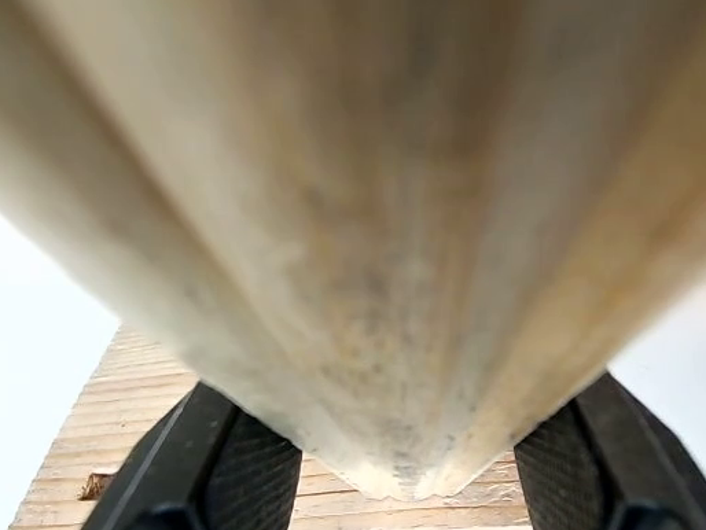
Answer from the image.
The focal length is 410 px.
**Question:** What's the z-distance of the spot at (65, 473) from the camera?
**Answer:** 18.3cm

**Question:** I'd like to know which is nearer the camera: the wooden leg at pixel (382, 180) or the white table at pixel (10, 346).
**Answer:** the wooden leg

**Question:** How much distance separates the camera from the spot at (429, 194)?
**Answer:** 4.3cm

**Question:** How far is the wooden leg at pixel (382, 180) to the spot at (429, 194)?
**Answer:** 0.5cm

